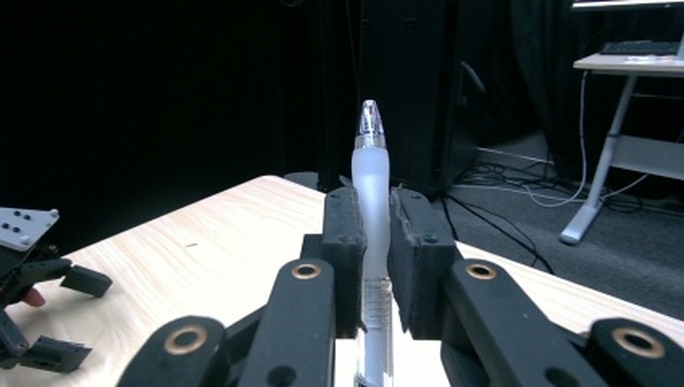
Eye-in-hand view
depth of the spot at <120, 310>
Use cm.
approx. 36.0 centimeters

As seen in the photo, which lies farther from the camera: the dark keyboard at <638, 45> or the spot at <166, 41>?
the dark keyboard at <638, 45>

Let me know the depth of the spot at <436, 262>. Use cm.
approx. 7.4 centimeters

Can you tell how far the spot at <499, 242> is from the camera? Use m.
approx. 1.496 meters

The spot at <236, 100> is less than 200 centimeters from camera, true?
yes

